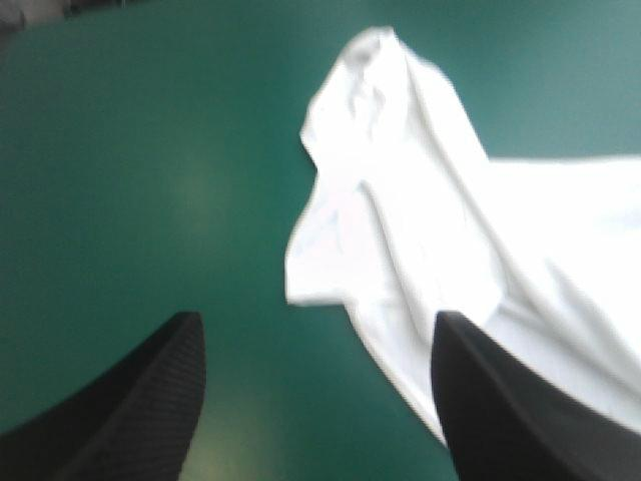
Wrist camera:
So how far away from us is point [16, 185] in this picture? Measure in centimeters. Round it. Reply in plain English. The distance between the lens and point [16, 185] is 45 centimetres.
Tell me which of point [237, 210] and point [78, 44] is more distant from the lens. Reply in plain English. Comparing point [237, 210] with point [78, 44], the object at greater depth is point [78, 44].
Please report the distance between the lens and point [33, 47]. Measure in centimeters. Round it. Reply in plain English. Relative to the camera, point [33, 47] sits at a depth of 53 centimetres.
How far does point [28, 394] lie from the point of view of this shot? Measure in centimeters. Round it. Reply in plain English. Seen from the camera, point [28, 394] lies at a depth of 36 centimetres.
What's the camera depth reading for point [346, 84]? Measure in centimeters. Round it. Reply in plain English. Point [346, 84] is at a depth of 43 centimetres.
